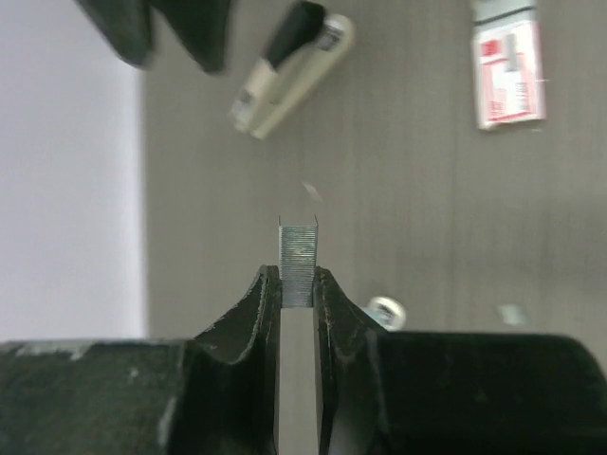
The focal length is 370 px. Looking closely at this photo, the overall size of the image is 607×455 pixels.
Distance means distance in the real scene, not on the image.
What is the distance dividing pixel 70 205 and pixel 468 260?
1.748 feet

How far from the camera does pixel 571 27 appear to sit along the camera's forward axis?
0.247 metres

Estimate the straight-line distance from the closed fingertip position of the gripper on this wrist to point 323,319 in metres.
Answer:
0.059

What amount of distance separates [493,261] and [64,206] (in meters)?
0.552

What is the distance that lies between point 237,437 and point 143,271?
55.5 centimetres

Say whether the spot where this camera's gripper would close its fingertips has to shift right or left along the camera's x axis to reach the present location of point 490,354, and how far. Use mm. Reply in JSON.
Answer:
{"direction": "right", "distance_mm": 20}

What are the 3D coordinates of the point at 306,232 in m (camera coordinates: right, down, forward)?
(0.001, 0.001, 0.123)

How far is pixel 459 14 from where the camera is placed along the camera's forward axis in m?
0.286

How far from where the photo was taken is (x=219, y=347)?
7.2cm

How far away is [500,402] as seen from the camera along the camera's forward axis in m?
0.030

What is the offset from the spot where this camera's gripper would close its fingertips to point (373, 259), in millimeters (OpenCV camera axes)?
(66, 9, 192)

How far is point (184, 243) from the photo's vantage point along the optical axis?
50.0 centimetres

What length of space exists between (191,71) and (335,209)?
274mm

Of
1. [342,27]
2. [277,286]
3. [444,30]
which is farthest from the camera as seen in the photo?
[342,27]

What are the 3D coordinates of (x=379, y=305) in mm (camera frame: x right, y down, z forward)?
(69, 69, 339)

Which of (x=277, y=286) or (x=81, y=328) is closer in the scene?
(x=277, y=286)

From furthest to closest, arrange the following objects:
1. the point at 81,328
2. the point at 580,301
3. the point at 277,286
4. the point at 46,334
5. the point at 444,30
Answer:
1. the point at 81,328
2. the point at 46,334
3. the point at 444,30
4. the point at 580,301
5. the point at 277,286

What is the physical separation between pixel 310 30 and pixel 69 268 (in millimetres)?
477

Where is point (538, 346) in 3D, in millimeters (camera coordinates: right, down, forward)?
(21, 11, 34)

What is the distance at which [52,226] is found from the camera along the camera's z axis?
51.9 centimetres

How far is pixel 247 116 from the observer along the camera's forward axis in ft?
1.244

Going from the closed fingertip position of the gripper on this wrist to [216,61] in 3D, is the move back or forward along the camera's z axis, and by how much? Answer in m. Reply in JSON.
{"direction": "forward", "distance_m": 0.031}

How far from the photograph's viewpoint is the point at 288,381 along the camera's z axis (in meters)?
0.410

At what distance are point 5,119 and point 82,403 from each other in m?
0.588

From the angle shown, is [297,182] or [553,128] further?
[297,182]

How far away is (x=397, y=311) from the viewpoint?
1.085 feet

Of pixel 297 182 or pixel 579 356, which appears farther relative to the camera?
pixel 297 182
